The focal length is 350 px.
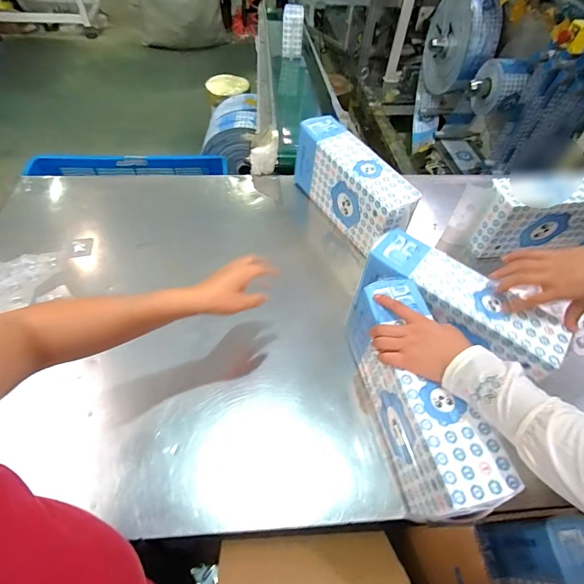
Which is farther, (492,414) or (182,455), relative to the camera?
(182,455)

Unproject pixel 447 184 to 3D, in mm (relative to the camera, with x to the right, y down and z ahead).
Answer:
(424, -295, 967)

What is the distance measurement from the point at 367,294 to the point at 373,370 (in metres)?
0.12

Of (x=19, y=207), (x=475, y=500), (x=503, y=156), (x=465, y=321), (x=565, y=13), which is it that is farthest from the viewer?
(x=503, y=156)

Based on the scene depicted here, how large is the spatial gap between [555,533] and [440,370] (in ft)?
0.99

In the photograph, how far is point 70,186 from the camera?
3.026 ft

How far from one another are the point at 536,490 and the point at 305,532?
37.0cm

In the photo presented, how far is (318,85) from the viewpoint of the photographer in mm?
1987

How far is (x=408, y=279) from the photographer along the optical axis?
22.79 inches

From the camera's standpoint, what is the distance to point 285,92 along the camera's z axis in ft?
5.89

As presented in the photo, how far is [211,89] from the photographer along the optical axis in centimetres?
239.8

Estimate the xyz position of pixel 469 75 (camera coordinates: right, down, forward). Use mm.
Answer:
(1006, -1229, 2008)

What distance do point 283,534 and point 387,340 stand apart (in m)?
0.34

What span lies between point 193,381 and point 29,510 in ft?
1.27

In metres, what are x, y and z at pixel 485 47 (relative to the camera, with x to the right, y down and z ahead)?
(1.026, -1.296, 1.877)

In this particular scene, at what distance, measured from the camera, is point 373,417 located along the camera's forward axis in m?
0.61

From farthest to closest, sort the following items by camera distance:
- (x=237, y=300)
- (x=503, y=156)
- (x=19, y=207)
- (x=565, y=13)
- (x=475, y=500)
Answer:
(x=503, y=156)
(x=565, y=13)
(x=19, y=207)
(x=237, y=300)
(x=475, y=500)

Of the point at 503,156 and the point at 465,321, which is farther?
the point at 503,156

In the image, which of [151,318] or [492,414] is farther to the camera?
[151,318]

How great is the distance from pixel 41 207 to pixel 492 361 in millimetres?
1044

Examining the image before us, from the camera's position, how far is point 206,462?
55.7 cm

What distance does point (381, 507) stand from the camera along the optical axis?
0.53 metres

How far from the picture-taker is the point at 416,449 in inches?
18.26
